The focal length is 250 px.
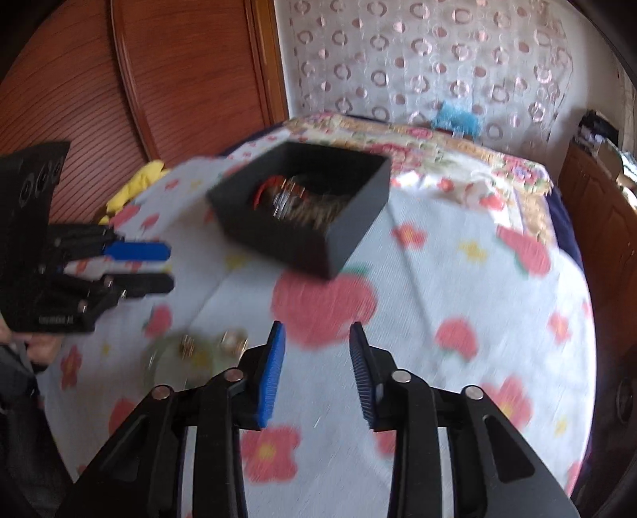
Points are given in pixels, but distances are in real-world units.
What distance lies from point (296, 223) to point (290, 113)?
93.57 inches

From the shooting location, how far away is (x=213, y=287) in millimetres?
198

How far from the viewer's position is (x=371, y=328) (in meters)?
0.161

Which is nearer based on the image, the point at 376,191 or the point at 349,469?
the point at 349,469

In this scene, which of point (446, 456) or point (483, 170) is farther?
point (483, 170)

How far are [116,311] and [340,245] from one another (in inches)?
9.16

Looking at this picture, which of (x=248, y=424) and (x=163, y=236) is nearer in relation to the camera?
(x=248, y=424)

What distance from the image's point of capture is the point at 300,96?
6.022 feet

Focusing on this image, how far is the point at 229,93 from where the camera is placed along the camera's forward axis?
0.884 m

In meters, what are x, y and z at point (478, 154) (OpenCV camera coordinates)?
(0.769, -0.543, 0.889)

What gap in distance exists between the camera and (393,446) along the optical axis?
0.358 ft

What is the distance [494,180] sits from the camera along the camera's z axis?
2.537 ft

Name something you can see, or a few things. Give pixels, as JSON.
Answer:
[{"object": "wooden wardrobe", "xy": [159, 71]}]

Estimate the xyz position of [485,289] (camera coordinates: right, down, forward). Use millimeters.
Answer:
(139, 17, 168)

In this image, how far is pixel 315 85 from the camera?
1704 mm

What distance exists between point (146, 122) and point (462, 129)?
1.875 metres

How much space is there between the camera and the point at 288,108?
1971 mm

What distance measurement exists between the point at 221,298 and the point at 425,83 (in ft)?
6.536
